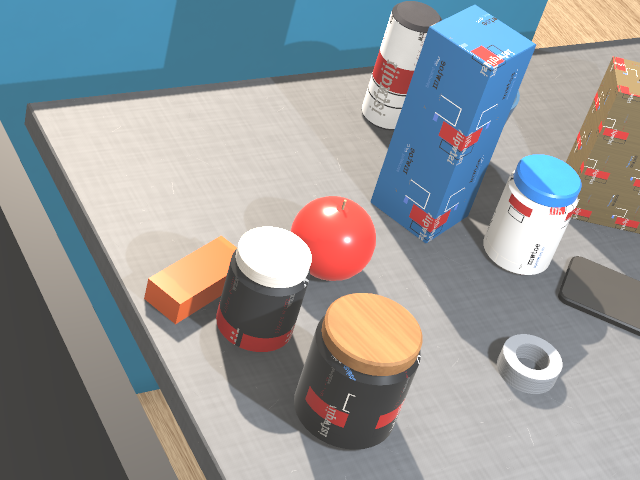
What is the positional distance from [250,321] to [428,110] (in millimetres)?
275

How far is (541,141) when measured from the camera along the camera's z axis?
157.4 cm

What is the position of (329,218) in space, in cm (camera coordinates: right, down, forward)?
(0.9, -1.9, 128.2)

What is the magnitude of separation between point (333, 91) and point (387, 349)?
0.495 meters

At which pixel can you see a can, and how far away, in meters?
[397,62], 1.463 meters

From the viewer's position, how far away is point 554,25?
3.308 meters

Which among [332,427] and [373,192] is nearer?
[332,427]

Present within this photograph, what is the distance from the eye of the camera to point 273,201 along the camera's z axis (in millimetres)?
1392

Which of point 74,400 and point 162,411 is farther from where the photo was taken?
point 162,411

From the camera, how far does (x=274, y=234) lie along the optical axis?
3.977 ft

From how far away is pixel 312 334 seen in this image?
1.270 m

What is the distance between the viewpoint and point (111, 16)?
1668mm

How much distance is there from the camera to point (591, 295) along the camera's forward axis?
4.545 ft

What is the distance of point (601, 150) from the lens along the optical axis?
56.00 inches

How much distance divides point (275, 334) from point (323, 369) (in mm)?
97

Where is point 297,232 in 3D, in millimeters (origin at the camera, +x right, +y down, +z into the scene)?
(-20, -7, 1294)

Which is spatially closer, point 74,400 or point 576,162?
point 74,400

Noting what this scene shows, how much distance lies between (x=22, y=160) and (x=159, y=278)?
0.581 metres
